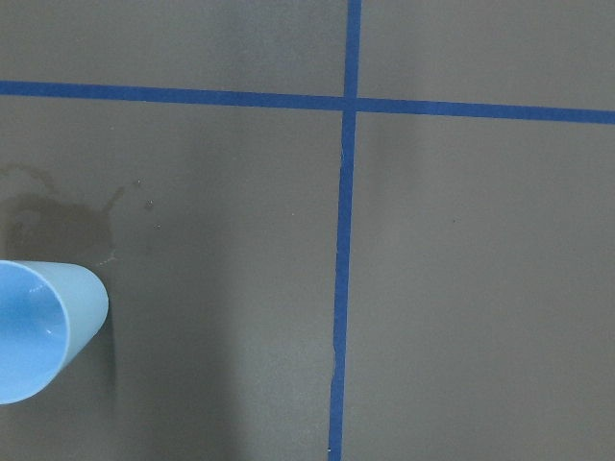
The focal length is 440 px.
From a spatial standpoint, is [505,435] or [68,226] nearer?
[68,226]

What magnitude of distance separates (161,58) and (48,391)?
0.836 feet

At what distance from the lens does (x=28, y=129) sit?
0.312 metres

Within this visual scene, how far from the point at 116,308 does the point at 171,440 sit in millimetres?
106

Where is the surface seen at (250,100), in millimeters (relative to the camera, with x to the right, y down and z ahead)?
(-41, -93, 321)

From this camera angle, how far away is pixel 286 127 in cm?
32.3

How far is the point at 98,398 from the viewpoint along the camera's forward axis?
12.75 inches

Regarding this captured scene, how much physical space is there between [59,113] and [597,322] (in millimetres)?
431

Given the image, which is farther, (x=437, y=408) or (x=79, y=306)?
(x=437, y=408)

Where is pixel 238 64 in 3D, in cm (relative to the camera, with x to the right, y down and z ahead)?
(-5.0, -11.8, 31.9)

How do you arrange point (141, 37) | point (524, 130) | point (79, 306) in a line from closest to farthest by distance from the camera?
point (79, 306) → point (141, 37) → point (524, 130)

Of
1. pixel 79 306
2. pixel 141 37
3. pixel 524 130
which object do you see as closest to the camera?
pixel 79 306

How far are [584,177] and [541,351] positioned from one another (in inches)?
5.46

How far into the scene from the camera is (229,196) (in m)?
0.323

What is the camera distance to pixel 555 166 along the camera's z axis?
337 mm

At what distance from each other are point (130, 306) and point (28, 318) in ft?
0.230

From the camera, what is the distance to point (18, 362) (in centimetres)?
27.9

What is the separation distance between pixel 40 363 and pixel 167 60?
0.222 m

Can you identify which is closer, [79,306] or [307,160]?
[79,306]

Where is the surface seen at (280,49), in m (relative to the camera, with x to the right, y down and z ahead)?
(-0.020, -0.130, 0.320)

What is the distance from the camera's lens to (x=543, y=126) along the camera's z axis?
0.335m

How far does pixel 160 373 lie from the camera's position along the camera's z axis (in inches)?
12.81

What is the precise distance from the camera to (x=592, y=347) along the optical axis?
34.5 centimetres
